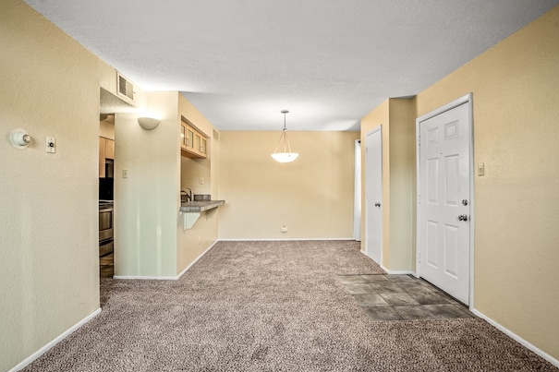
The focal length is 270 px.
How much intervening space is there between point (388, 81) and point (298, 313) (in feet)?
8.50

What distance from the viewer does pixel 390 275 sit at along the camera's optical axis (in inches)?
137

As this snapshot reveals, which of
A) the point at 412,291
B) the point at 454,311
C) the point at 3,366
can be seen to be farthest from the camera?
the point at 412,291

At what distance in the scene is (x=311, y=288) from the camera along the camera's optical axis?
9.88 ft

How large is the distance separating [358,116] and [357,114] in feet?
0.65

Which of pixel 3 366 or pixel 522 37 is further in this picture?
pixel 522 37

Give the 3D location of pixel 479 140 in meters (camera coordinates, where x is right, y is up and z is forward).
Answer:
(1.79, 0.40, 2.41)

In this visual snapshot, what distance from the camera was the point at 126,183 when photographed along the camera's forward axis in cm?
329

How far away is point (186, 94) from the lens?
11.3 ft

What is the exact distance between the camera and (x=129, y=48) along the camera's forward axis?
227cm

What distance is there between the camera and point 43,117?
73.7 inches

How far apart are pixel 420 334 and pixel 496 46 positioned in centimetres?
239

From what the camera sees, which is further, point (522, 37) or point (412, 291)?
point (412, 291)

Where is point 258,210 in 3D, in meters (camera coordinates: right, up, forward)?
(-0.45, -0.54, 5.71)

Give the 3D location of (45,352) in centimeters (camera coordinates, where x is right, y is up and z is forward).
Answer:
(-161, -115, 183)

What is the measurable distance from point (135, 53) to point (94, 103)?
22.6 inches

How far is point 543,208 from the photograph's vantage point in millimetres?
1809

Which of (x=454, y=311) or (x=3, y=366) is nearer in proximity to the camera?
(x=3, y=366)

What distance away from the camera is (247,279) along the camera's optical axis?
3.31m

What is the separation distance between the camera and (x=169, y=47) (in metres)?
2.27

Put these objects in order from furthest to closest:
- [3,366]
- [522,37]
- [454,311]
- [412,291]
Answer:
[412,291]
[454,311]
[522,37]
[3,366]

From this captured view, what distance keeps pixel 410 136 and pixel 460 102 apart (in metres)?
0.96

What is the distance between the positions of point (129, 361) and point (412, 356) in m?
1.86
